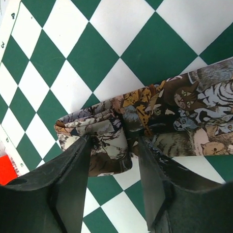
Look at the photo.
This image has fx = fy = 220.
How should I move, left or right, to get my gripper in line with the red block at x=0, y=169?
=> Left
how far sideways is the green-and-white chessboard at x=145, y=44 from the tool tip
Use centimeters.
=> Right 1.9 cm
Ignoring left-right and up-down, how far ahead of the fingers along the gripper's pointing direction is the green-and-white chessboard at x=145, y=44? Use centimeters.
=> 3.9 cm
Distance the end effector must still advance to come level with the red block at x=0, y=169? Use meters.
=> 0.039 m
